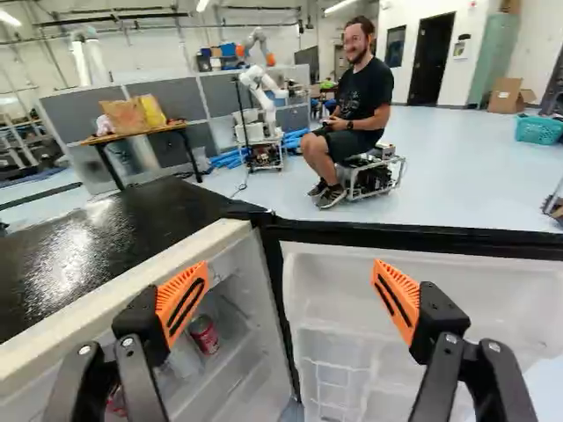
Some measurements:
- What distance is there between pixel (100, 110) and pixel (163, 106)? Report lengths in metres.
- 0.61 m.
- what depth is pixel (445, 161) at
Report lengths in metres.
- 2.62 m.
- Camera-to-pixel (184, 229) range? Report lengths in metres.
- 0.32 m.
